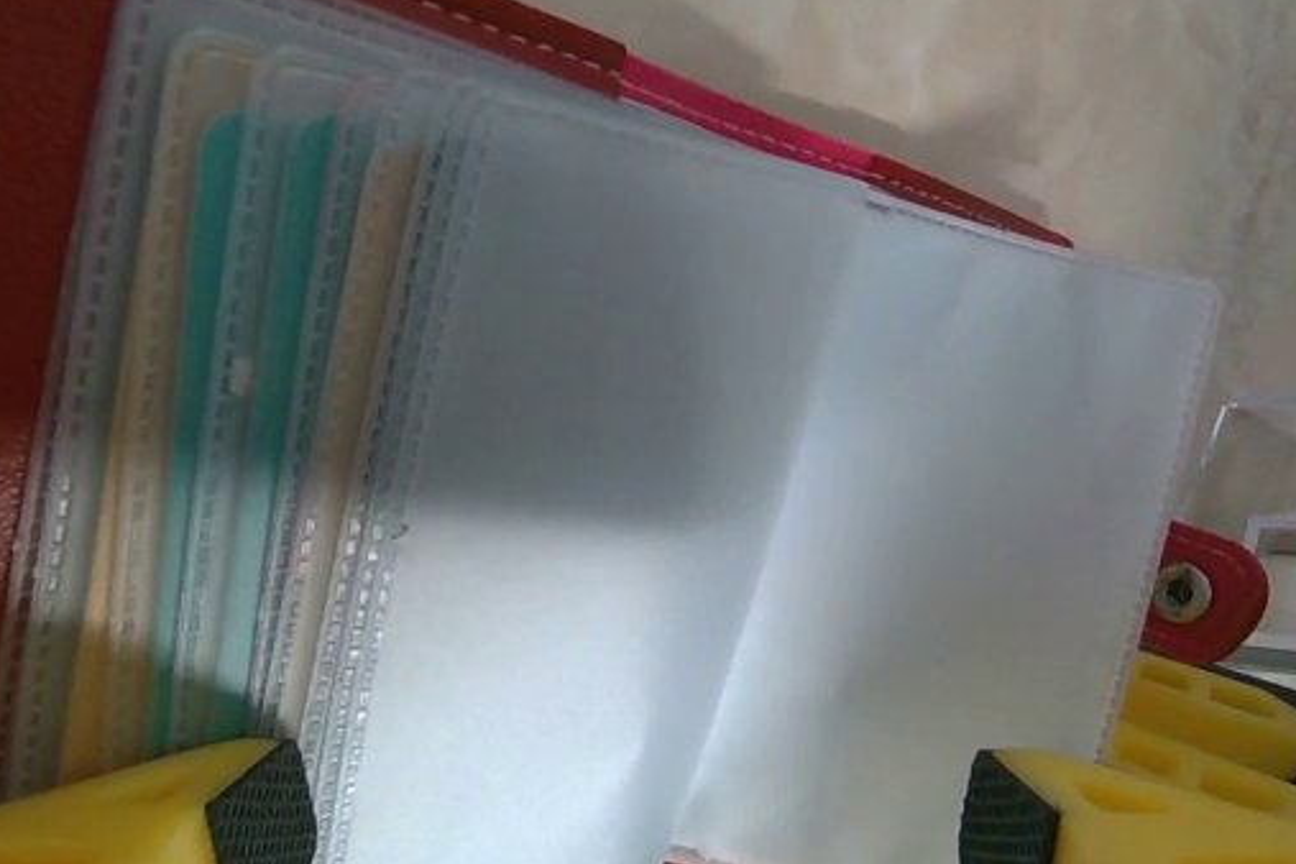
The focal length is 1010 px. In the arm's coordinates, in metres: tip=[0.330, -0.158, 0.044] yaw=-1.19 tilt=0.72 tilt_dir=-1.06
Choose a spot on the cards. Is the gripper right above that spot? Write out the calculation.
Cards: pixel (213, 420)
Spot straight below the gripper: (523, 701)
Gap right in the image ≈ -0.025 m
Gap up in the image ≈ 0.036 m
Image right, in the arm's axes = (cos(yaw), sin(yaw)) = (cos(-1.19), sin(-1.19)) = (0.372, -0.928)
Image up, in the arm's axes = (-sin(yaw), cos(yaw)) = (0.928, 0.372)
Move = gap right · image right + gap up · image up = -0.025 · (0.372, -0.928) + 0.036 · (0.928, 0.372) = (0.024, 0.037) m
New position = tip + move = (0.330, -0.158) + (0.024, 0.037) = (0.354, -0.121) m
Length of the move = √(0.024² + 0.037²) = 0.044 m
Lined up (within 0.02 m)? 0.044 ≥ 0.02, so no
